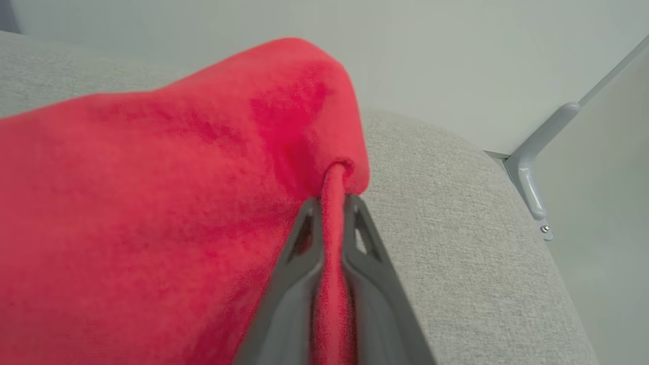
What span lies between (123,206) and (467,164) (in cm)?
24.4

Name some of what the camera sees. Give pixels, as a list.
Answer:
- grey rail (524, 156)

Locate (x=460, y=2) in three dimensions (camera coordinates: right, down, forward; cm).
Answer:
(18.1, -23.9, 49.0)

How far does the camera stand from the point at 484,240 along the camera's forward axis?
9.62 inches

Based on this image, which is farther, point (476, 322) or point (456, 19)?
point (456, 19)

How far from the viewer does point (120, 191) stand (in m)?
0.150

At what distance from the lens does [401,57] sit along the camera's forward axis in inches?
22.14

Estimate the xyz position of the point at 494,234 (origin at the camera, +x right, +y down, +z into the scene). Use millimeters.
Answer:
(115, 35, 252)

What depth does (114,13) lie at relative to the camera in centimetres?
48.8

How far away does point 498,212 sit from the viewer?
0.889ft

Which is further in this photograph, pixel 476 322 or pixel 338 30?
pixel 338 30

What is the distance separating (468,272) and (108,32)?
556 millimetres

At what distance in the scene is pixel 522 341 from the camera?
20.5 centimetres

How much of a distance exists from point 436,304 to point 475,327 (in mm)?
24

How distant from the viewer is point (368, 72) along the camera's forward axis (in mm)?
587

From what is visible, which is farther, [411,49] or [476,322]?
[411,49]

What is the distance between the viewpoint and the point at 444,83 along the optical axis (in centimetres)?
60.5

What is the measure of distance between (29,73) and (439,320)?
258 millimetres
